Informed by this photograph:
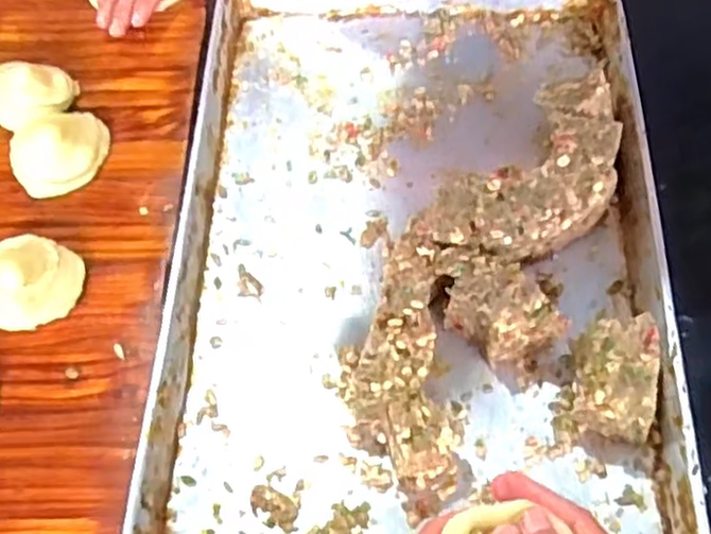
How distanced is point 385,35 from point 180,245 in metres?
0.325

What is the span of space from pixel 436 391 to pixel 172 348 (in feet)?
0.704

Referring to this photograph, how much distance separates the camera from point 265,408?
612 millimetres

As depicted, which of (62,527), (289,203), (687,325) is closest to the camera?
(62,527)

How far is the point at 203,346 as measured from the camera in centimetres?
63.7

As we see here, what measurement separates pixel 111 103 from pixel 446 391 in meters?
0.418

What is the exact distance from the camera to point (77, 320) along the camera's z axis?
0.622 metres

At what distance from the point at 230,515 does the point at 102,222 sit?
0.917 feet

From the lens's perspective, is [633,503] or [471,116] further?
[471,116]

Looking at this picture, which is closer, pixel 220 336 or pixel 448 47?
pixel 220 336

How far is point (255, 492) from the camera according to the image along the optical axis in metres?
0.571

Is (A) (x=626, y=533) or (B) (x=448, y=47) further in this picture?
(B) (x=448, y=47)

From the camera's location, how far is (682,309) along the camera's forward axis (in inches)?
25.29

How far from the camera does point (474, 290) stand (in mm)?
591

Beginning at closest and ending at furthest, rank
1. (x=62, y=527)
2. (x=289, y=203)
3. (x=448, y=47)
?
(x=62, y=527) → (x=289, y=203) → (x=448, y=47)

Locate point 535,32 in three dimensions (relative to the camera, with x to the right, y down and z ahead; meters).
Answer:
(0.189, -0.246, 0.795)

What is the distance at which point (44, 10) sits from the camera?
2.644ft

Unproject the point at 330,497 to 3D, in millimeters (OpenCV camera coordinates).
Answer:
(-19, 175, 571)

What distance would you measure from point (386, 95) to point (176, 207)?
24.1 centimetres

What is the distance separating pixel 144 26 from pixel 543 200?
43.1 centimetres

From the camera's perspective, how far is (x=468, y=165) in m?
0.724

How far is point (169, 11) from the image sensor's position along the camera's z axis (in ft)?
2.580

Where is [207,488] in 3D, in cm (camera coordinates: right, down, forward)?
(-11.3, 17.0, 57.9)
